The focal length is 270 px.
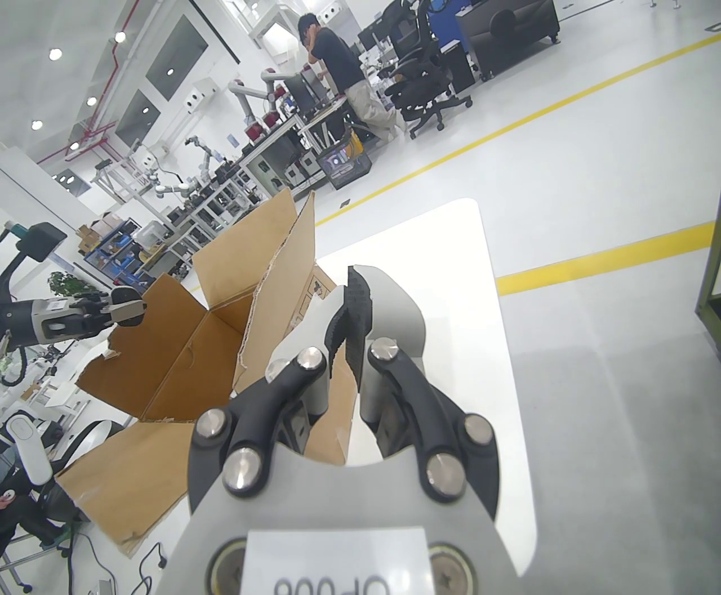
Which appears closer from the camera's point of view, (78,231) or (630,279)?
(630,279)

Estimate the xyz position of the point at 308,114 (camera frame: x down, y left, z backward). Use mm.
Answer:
(-2044, 475, -3127)

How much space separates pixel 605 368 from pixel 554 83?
7.803 ft

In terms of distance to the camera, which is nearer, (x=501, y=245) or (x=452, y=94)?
(x=501, y=245)

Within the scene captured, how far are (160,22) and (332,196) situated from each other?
181.28 inches

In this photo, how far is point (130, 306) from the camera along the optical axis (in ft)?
1.208

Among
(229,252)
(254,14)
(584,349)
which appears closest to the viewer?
(229,252)

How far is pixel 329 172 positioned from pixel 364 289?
3293 mm

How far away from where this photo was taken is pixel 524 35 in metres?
2.437

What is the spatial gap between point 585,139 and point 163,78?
6707mm

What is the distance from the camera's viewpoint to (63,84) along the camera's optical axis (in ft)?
12.862

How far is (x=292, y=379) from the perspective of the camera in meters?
0.079

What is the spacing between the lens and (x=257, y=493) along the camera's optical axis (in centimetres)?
5.4

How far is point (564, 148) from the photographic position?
1.435m

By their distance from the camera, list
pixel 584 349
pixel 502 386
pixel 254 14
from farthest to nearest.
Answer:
pixel 254 14 > pixel 584 349 > pixel 502 386

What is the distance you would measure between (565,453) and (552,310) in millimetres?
469

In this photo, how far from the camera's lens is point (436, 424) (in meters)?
0.066

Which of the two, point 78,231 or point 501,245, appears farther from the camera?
point 78,231

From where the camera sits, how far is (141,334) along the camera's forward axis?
457 mm

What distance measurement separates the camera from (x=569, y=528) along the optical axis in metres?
0.567

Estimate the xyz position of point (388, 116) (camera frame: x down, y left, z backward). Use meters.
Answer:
(-1.896, -0.439, -2.926)

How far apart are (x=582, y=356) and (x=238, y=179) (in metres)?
4.713

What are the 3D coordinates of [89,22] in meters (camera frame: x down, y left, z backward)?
(-3.863, 3.746, -3.353)
